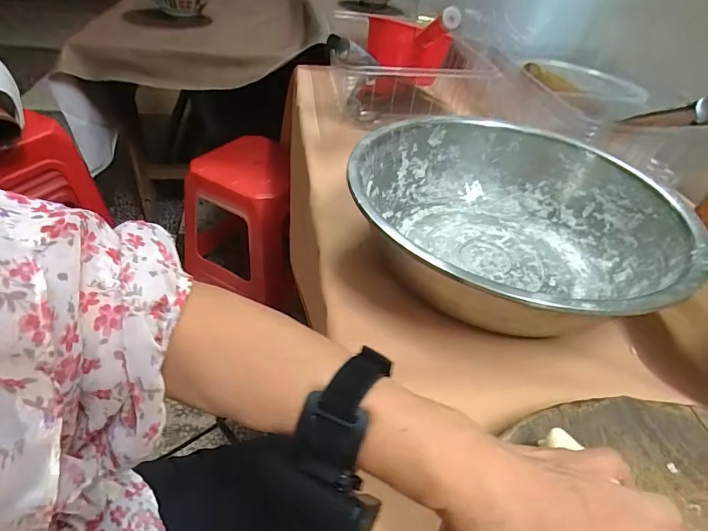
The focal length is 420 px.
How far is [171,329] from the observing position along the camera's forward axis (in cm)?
23.2

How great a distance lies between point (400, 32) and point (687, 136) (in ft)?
1.630

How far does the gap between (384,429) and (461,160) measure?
45.5cm

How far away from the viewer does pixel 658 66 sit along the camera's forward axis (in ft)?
3.309

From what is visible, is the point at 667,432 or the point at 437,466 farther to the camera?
the point at 667,432

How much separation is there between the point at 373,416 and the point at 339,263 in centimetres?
26.3

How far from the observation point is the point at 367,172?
475mm

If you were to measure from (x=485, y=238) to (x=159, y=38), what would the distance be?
98.3 centimetres

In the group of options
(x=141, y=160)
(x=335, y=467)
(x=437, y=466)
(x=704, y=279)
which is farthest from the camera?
(x=141, y=160)

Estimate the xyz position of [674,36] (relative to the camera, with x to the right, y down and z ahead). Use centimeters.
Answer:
(70.8, -50.7, 95.2)

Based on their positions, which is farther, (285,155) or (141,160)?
(141,160)

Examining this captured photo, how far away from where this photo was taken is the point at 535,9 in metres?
0.836

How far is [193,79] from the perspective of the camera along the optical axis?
96.8 cm

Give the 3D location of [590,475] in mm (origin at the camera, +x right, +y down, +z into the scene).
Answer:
(121, 108, 224)

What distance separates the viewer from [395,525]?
0.921 ft

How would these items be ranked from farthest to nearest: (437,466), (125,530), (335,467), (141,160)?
1. (141,160)
2. (125,530)
3. (335,467)
4. (437,466)

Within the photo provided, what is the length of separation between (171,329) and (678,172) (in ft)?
2.595

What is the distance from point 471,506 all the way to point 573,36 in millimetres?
953

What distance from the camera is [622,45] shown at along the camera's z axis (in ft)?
2.920

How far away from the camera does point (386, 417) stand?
220 mm

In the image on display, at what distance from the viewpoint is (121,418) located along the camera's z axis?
0.232 meters

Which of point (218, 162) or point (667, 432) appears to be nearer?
point (667, 432)

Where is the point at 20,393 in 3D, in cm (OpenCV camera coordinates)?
(-13.2, 5.1, 16.1)
